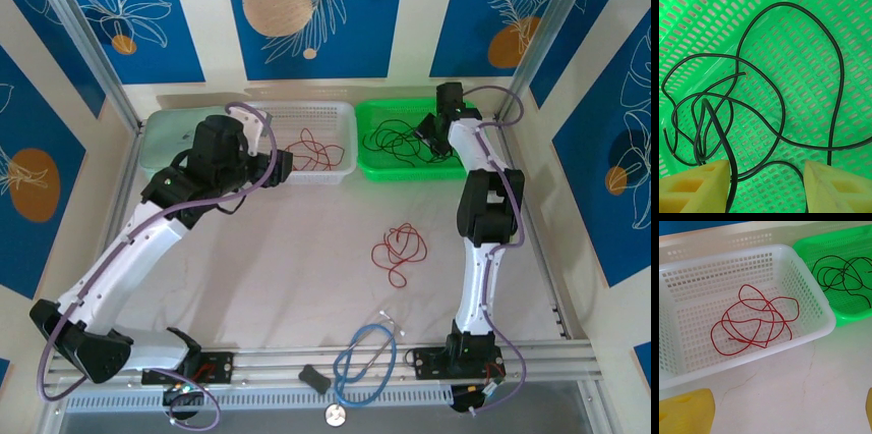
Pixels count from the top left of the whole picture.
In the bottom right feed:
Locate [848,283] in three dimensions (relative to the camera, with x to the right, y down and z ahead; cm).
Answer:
(24.0, -12.6, 56.8)

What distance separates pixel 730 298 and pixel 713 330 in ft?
0.316

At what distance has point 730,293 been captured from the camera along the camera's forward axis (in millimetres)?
533

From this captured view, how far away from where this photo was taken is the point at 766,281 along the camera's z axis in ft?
1.801

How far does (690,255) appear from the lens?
1.718 feet

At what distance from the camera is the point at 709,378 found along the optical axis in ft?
1.420

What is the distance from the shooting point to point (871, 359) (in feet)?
1.500

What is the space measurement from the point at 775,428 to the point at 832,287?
38.6 cm

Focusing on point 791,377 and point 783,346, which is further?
point 791,377

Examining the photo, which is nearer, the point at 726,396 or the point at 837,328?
the point at 726,396

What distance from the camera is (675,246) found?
0.492 m

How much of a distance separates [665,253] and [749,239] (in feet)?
0.673

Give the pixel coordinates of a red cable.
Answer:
(759, 320)

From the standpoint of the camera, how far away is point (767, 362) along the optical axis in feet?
1.481

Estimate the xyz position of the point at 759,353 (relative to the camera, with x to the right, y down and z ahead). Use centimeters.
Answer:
(-0.9, 4.3, 34.7)

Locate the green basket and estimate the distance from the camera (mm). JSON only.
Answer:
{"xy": [854, 318], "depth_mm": 402}

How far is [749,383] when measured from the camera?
429mm

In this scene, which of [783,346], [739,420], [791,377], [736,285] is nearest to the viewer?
[783,346]

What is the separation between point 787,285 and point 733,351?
20.7 centimetres
